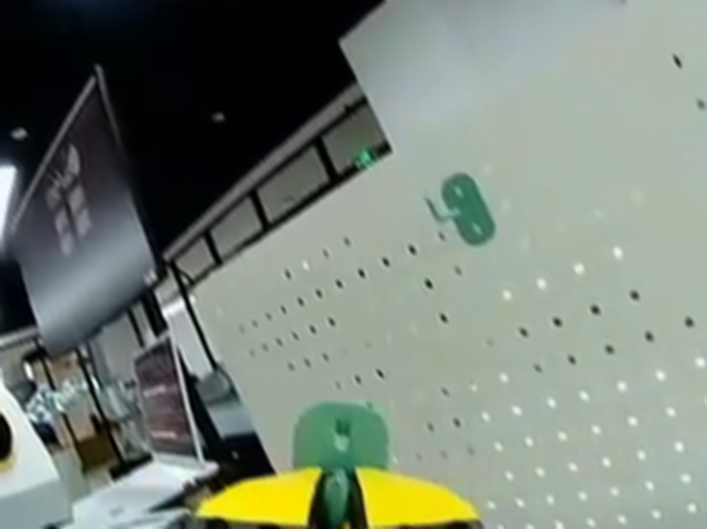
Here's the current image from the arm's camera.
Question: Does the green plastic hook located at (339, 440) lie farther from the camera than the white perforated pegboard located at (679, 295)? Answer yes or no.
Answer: no

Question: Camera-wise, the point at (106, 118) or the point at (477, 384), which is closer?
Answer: It's the point at (477, 384).

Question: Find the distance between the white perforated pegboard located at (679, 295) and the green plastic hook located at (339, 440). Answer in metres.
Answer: That's roughly 0.212 m.

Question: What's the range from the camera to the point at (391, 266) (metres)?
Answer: The camera is 0.354 m from the point at (391, 266).

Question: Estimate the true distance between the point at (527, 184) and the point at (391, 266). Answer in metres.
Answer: 0.118 m or so.

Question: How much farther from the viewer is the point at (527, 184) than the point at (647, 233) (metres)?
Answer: 0.039 m.

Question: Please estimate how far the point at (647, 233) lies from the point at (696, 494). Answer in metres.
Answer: roughly 0.176 m

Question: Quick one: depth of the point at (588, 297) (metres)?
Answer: 0.267 m.

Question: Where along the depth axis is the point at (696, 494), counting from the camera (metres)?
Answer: I'd estimate 0.238 m.

